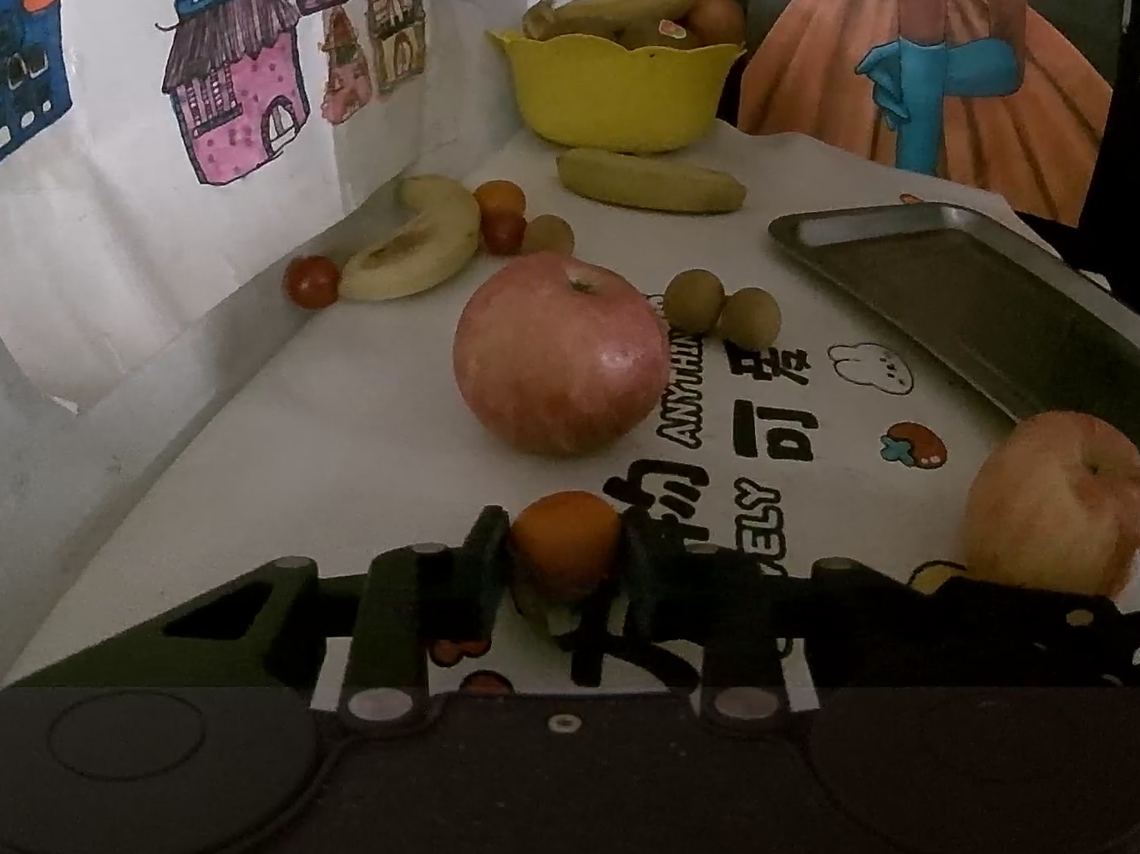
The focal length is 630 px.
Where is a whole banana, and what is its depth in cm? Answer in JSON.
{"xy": [651, 182], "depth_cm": 37.4}
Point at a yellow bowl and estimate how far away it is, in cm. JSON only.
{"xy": [613, 90], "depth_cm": 41.9}
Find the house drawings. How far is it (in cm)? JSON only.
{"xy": [225, 48], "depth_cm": 18.3}
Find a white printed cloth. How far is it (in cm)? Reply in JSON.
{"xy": [358, 467], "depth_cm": 19.3}
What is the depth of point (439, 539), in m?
0.170
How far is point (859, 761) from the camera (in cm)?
4.6
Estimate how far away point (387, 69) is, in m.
0.300
